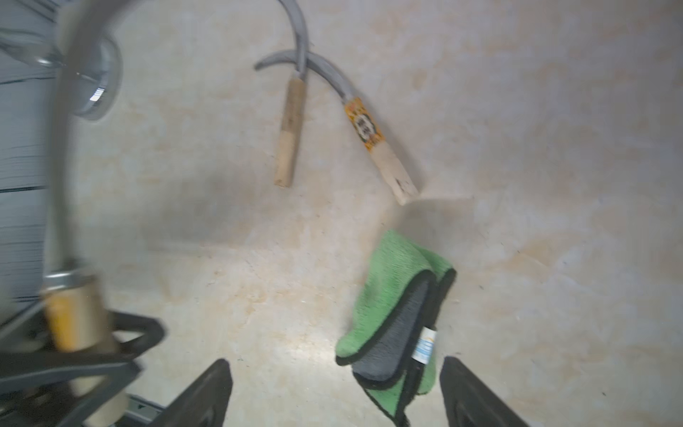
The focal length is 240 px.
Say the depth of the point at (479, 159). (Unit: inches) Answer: 9.5 inches
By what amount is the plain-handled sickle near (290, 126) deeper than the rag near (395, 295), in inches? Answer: 4.0 inches
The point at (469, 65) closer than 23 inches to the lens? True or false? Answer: true
